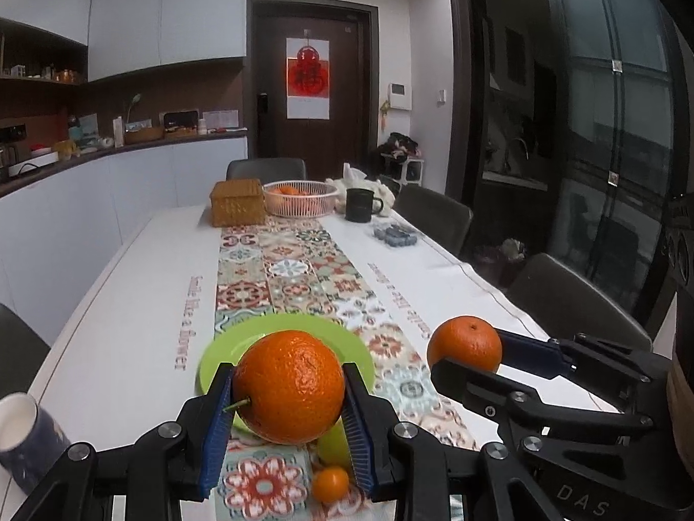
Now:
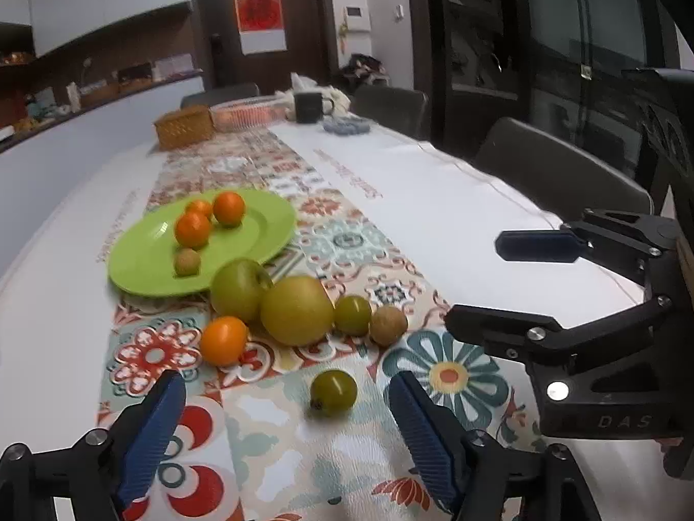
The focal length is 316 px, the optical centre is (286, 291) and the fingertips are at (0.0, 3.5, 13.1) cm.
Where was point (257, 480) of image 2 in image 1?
out of view
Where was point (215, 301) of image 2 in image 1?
[318, 448]
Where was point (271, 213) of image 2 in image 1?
[347, 350]
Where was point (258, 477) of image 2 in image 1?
out of view
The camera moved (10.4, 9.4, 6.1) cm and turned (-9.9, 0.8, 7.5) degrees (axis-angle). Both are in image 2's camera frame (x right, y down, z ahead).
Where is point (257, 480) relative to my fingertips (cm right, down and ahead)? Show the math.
Match in image 1: out of view, so can't triangulate
Depth by eye ≈ 15.7 cm
Right of the camera ≈ -1.7 cm
Down from the camera ≈ 10.8 cm
From the fingertips = (right, down, depth) − fingertips = (-1.7, 10.8, 15.7) − (0.0, 3.5, 13.1) = (-1.7, 7.3, 2.6) cm
Would the fingertips close on that exact spot? no
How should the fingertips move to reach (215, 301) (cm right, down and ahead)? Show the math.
Match in image 1: (318, 448)
Lens distortion: too large to triangulate
Depth by eye ≈ 23.3 cm
Right of the camera ≈ -5.4 cm
Down from the camera ≈ 0.8 cm
From the fingertips = (right, down, depth) − fingertips = (-5.4, 0.8, 23.3) − (0.0, 3.5, 13.1) = (-5.4, -2.7, 10.2) cm
Would the fingertips close on that exact spot? no
